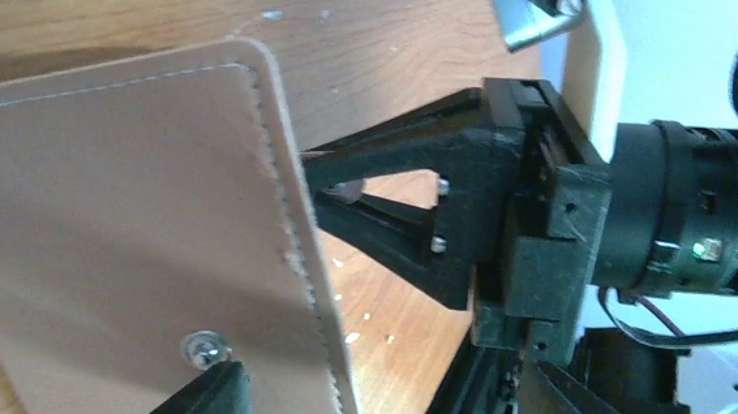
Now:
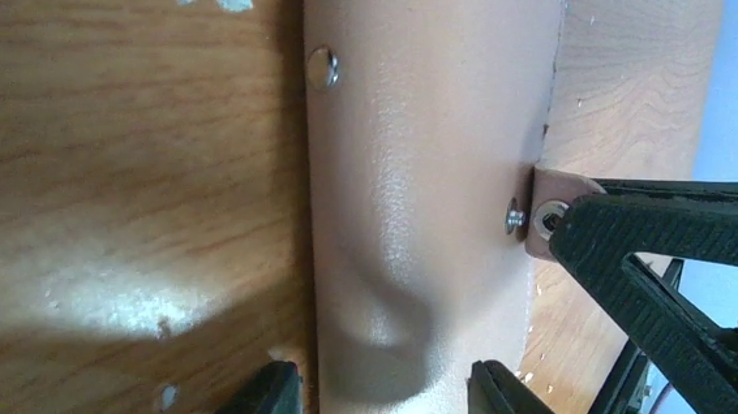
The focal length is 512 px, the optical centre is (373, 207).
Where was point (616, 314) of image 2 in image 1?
moved
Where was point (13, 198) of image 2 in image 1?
out of view
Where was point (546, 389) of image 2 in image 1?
[385, 342]
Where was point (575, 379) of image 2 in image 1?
[427, 323]
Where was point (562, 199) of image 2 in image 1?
moved
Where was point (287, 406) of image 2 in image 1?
on the gripper
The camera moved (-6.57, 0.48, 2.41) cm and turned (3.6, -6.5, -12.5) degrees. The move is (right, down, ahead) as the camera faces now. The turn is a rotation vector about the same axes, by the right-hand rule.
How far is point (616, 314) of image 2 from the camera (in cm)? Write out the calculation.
Match in image 1: it moved, so can't triangulate
Depth: about 11.0 cm
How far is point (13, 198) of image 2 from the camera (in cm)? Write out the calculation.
Match in image 1: out of view, so can't triangulate
Depth: about 5.7 cm
